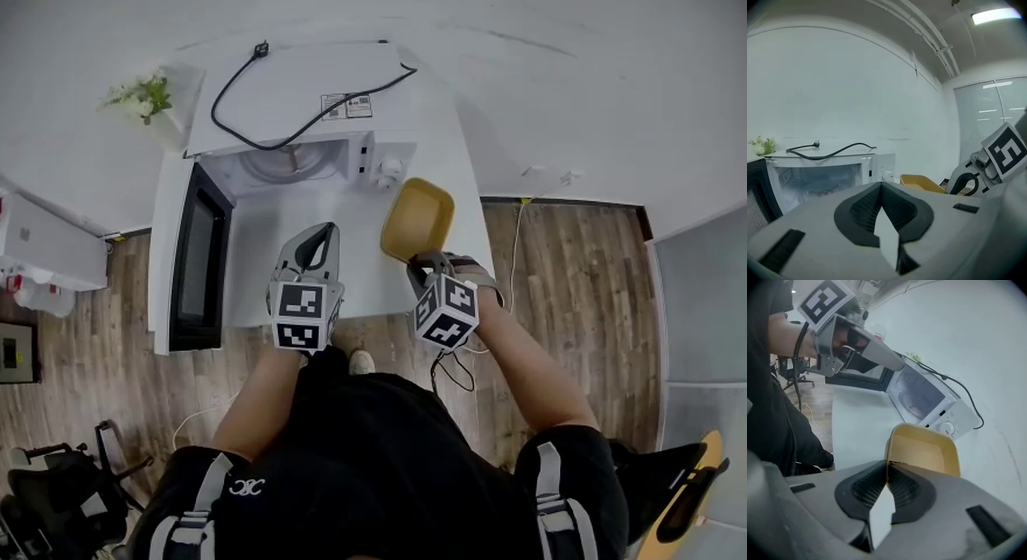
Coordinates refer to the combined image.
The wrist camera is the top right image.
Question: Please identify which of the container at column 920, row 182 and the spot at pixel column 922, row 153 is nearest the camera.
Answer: container at column 920, row 182

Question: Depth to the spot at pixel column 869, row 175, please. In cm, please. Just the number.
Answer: 28.5

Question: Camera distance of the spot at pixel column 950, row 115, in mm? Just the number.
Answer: 1924

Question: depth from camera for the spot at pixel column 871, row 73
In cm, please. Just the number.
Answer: 62.5

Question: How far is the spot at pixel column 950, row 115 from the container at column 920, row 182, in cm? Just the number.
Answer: 243.6

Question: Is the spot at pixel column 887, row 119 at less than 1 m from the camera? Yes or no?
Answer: yes

